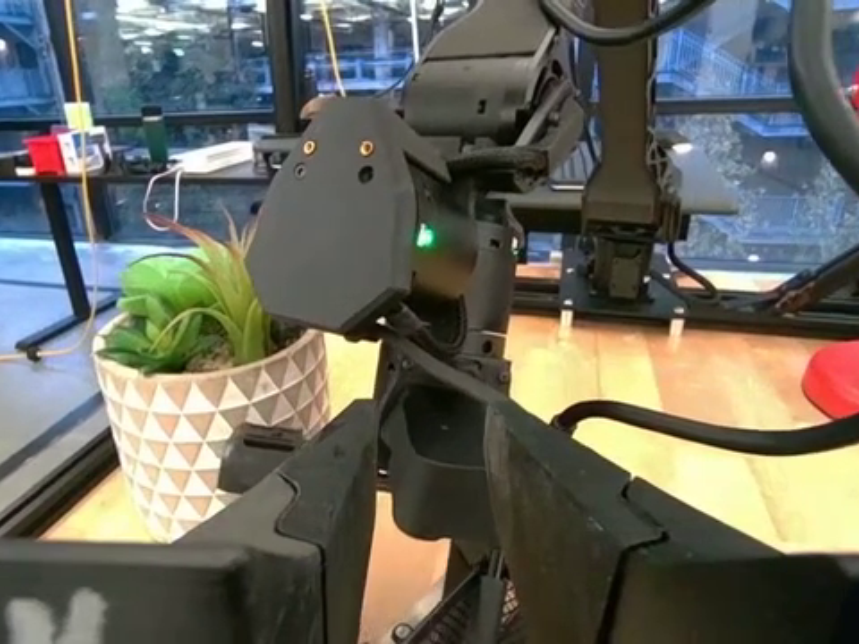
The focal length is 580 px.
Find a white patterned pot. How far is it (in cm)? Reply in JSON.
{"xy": [176, 412], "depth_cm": 29.6}
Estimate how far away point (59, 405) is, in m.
2.120
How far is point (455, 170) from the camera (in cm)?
22.1
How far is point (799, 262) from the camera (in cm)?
293.2
